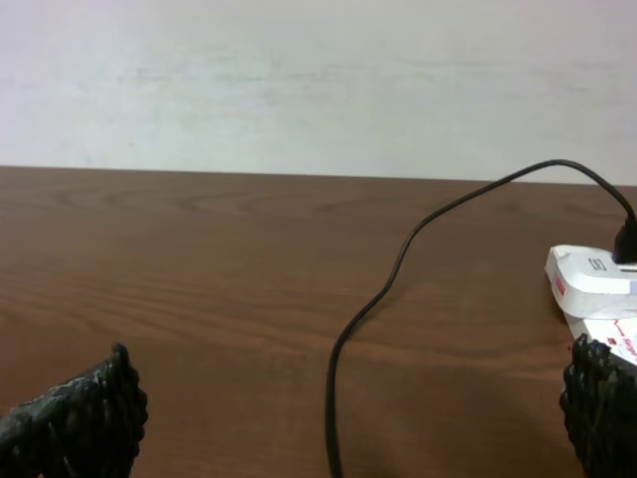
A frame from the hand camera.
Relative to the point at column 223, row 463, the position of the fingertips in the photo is higher.
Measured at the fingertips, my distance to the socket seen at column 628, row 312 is 29.5 centimeters.
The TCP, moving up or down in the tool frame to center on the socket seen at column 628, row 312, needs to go 10.6 centimeters down.
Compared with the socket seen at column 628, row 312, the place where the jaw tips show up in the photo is lower.
